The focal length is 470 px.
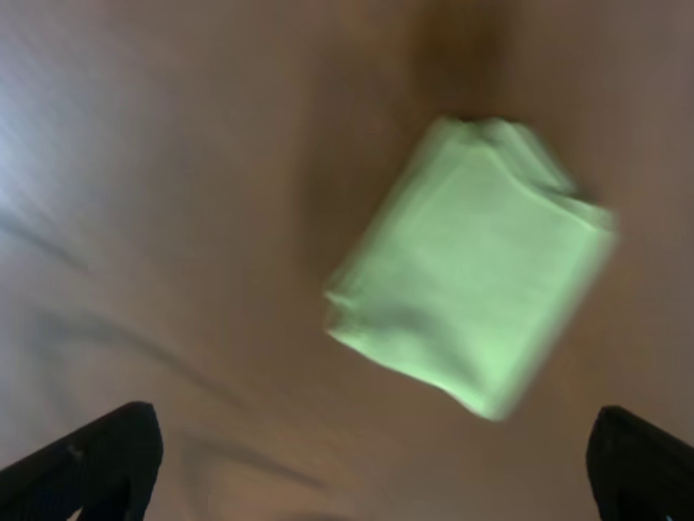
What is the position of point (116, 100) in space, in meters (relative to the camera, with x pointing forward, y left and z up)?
(0.224, 0.108, 0.075)

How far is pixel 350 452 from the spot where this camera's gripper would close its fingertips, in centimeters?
26.5

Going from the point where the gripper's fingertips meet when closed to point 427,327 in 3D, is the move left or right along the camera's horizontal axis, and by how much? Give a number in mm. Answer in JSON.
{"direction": "right", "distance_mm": 50}

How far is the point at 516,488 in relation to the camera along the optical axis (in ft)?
1.386

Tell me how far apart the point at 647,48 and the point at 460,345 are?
24.9cm

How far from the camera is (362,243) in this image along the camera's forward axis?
0.290 m

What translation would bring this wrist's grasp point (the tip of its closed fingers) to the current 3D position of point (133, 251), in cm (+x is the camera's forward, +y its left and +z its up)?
(15.1, 11.3, 3.9)

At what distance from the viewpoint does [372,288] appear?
0.971ft

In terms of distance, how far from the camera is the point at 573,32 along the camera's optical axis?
0.297m

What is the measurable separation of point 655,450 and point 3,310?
0.271 meters

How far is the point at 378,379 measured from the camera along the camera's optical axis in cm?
32.7

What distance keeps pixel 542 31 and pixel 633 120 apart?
0.363 ft

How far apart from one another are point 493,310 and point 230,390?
184 mm

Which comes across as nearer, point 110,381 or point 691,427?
point 110,381

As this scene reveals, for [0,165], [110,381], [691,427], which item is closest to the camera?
[0,165]

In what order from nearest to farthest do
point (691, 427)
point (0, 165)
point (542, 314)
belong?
1. point (0, 165)
2. point (542, 314)
3. point (691, 427)

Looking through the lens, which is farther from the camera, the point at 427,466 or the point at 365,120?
the point at 427,466

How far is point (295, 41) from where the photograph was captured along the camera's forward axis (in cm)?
24.2

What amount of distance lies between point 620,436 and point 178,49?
0.234 meters

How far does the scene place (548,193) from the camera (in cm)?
32.1

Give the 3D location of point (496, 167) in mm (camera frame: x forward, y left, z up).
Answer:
(295, -96, 59)

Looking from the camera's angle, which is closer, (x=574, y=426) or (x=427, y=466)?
(x=427, y=466)

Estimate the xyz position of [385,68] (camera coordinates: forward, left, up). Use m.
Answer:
(0.262, -0.022, 0.107)

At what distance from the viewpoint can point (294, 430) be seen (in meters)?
0.316

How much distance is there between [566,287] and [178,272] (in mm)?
261

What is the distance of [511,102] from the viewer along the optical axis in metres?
0.296

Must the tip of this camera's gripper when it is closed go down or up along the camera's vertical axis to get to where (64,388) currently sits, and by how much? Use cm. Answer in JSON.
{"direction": "down", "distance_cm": 3.5}
